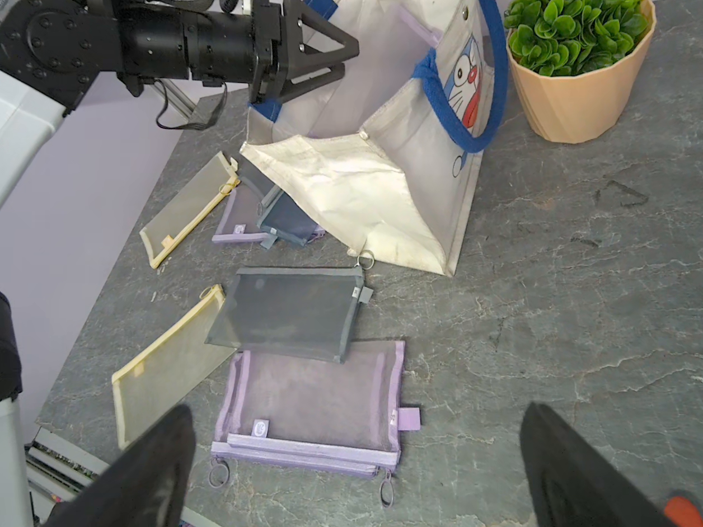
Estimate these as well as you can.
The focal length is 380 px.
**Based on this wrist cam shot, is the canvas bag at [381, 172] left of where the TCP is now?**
nope

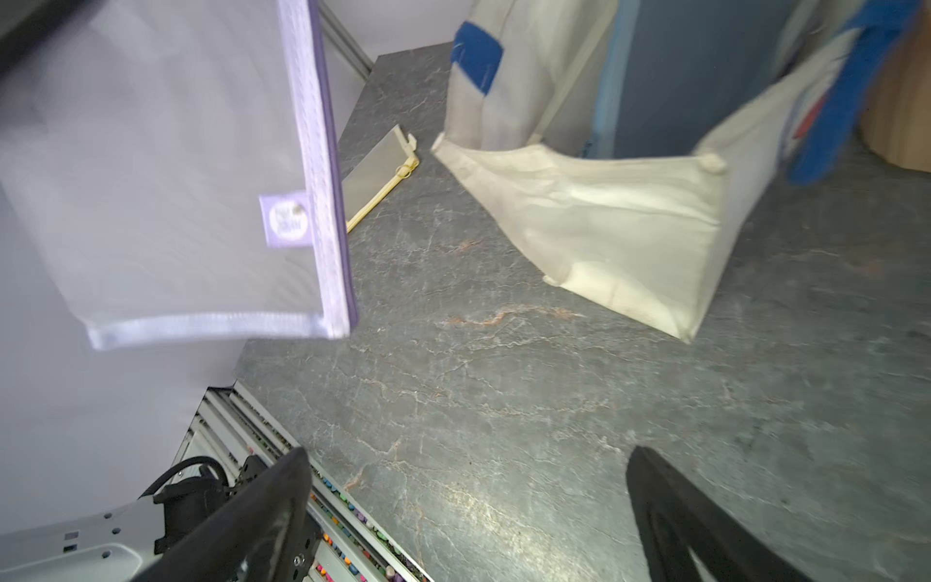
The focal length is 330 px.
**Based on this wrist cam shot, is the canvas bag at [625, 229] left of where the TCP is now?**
nope

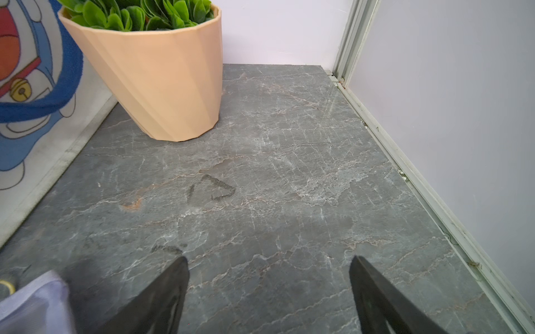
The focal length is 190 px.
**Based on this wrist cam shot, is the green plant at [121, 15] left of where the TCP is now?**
yep

